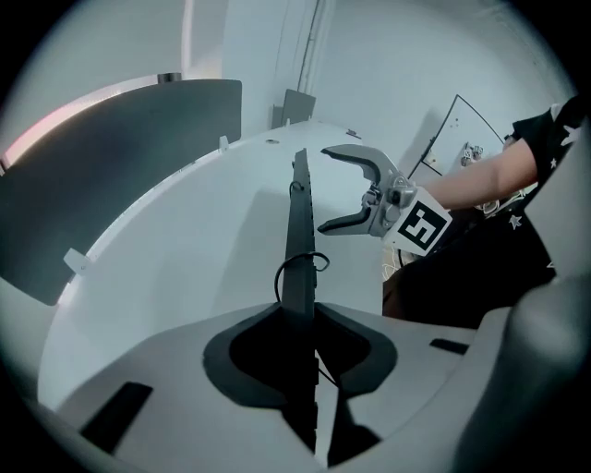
Operator: Estimate how far point x=254, y=126 lies from point x=208, y=232 in the physical scene. I need it in cm.
Robot: 77.2 centimetres
Operator: Looking at this photo, is point x=169, y=288 or point x=223, y=163 farther from where the picture was taken?
Robot: point x=223, y=163
Operator: Tell me which of point x=208, y=232 and point x=202, y=152 sits nearer to the lens.
Robot: point x=208, y=232
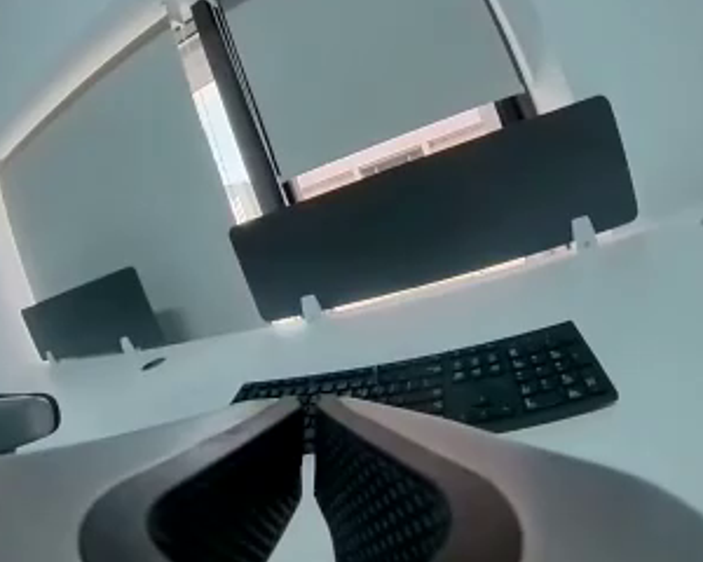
Operator: Estimate how far point x=378, y=83 lies from point x=425, y=90 in the physical scene. I need it in cm.
Robot: 12.3 centimetres
Operator: Looking at this photo, is point x=425, y=90 or point x=265, y=139 farther from where the picture was taken?
Robot: point x=265, y=139
Operator: Tell me which of point x=378, y=83 and point x=169, y=310 sits nearer to the lens.
Robot: point x=378, y=83
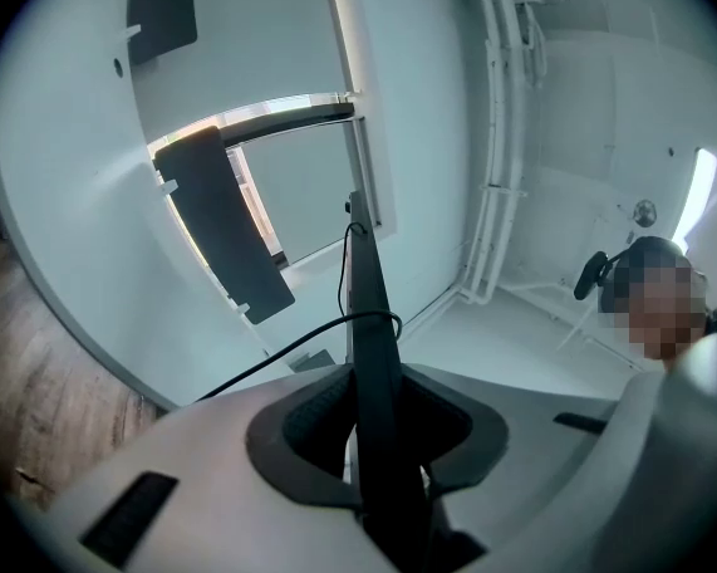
Operator: Estimate how far point x=314, y=160 lies from point x=486, y=121 in the physical scene. I need it in cm.
Robot: 146.2 centimetres
Operator: Looking at this photo, is point x=486, y=121 or point x=366, y=99 farther from where the picture was taken?
Robot: point x=486, y=121
Operator: Tell me which of point x=534, y=353 and point x=510, y=202 sits nearer to the lens.
Robot: point x=510, y=202
